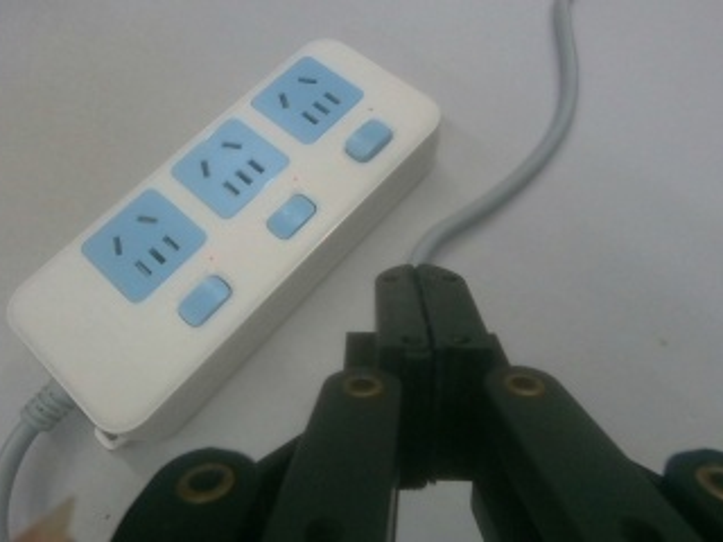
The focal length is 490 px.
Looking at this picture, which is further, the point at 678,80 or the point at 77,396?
the point at 678,80

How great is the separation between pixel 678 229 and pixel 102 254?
0.729 ft

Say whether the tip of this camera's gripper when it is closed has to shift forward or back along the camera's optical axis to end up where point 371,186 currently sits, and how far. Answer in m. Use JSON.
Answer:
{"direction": "forward", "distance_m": 0.068}

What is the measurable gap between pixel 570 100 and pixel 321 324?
0.150 meters

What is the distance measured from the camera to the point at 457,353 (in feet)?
0.270

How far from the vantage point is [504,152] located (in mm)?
215

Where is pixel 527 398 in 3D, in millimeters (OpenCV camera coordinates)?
(24, 18, 69)

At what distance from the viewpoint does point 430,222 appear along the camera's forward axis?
204 mm

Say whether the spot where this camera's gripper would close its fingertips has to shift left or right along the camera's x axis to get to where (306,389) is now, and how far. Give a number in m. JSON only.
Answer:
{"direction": "left", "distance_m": 0.031}

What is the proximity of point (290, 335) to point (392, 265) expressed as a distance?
0.049 meters

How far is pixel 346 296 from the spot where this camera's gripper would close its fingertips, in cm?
8.3

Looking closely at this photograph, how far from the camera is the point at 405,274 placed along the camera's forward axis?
0.123m

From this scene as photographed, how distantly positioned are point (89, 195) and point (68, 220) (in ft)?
0.045

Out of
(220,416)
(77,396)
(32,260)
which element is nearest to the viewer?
(77,396)

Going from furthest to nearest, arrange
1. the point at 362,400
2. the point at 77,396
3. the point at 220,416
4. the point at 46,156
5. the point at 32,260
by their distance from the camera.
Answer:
the point at 46,156 > the point at 32,260 > the point at 220,416 > the point at 77,396 > the point at 362,400

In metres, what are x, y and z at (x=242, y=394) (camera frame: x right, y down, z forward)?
(-0.044, 0.045, 0.182)

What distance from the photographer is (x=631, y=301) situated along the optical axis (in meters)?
0.187

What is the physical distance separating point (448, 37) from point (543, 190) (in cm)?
9.6

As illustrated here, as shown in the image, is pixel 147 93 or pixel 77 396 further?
pixel 147 93

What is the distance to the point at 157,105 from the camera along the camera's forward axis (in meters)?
0.237

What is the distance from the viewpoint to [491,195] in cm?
20.2

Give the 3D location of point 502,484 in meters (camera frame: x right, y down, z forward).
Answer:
(0.019, 0.029, 0.066)

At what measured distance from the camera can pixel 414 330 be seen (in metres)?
0.089

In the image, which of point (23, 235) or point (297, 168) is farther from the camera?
point (23, 235)

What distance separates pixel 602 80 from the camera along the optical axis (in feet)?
0.743

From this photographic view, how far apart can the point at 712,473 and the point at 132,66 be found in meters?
0.276

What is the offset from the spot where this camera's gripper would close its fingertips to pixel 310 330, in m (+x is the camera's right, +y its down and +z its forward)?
(-0.031, 0.017, 0.077)
